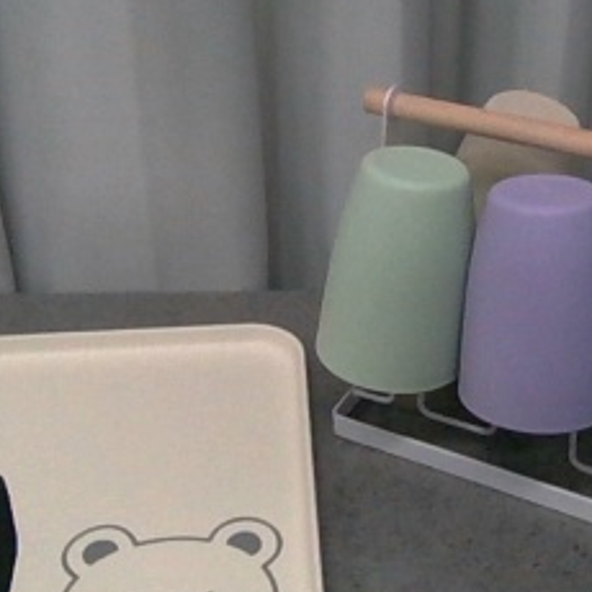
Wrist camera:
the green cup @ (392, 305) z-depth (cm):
48.5
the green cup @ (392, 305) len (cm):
11.9
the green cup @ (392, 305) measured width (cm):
6.6
